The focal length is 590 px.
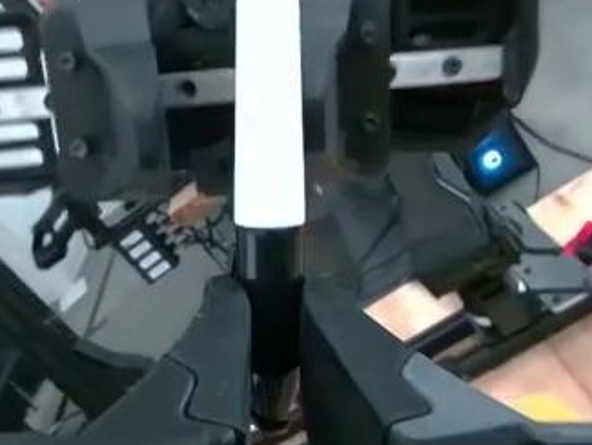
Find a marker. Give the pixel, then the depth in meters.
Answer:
(266, 68), 0.102 meters

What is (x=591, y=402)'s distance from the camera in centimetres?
51.2

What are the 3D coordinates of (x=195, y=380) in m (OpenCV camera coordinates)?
(-0.012, 0.018, 0.067)

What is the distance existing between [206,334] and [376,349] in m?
0.022

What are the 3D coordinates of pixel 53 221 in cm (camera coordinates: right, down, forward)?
(-68.4, -0.3, 160.2)

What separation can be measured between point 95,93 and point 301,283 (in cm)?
9.1

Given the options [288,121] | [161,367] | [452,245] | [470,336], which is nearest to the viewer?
[161,367]

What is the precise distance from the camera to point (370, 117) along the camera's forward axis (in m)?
0.169

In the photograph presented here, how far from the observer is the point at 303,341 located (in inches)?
3.70

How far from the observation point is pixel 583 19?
9.990 ft

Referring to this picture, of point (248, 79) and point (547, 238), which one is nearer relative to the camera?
point (248, 79)

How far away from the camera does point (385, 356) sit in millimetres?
76

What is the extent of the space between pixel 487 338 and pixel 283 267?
535mm

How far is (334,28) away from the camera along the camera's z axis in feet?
0.514

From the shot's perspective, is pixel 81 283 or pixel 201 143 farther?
pixel 81 283

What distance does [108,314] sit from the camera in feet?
11.255

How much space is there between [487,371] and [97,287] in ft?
11.920

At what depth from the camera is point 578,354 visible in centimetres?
55.2
